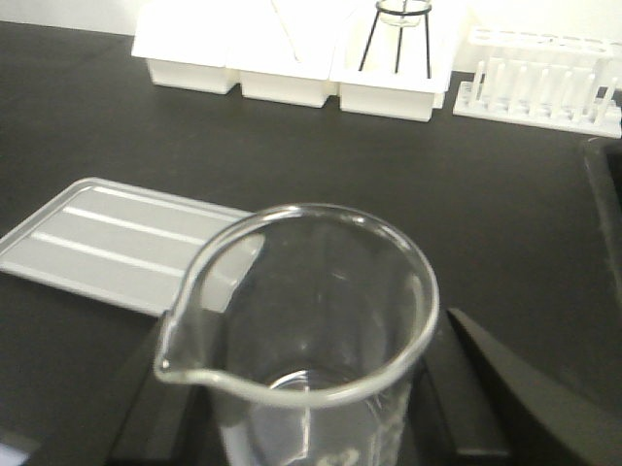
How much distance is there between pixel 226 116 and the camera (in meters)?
0.693

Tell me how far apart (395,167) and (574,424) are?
1.746 ft

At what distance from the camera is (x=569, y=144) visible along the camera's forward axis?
0.632 m

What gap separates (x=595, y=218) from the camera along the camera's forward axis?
50.9cm

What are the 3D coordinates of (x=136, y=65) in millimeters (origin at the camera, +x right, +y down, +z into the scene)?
(-306, -267, 854)

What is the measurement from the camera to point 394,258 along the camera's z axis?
0.114 m

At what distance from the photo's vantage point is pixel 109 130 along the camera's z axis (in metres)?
0.662

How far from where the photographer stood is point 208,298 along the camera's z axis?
0.105 meters

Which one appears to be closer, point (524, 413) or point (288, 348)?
point (524, 413)

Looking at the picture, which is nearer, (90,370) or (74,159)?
(90,370)

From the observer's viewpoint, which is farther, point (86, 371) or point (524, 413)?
point (86, 371)

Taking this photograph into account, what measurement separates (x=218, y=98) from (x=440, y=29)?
13.73 inches

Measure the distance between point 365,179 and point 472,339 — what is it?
484 mm

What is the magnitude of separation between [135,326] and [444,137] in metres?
0.453

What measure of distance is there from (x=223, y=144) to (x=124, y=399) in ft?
1.882

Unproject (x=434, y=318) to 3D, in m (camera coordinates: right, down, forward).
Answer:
(0.024, 0.020, 0.094)

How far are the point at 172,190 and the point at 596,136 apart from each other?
0.552 m

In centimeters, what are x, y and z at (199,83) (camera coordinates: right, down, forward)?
(-17.3, -20.9, 75.4)

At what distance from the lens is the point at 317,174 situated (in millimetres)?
576

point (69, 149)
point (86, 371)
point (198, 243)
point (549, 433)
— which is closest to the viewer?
point (549, 433)

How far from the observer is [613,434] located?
0.065 metres

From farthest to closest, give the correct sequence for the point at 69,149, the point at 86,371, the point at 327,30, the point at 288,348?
the point at 327,30 → the point at 69,149 → the point at 86,371 → the point at 288,348

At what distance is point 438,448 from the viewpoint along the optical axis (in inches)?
3.11
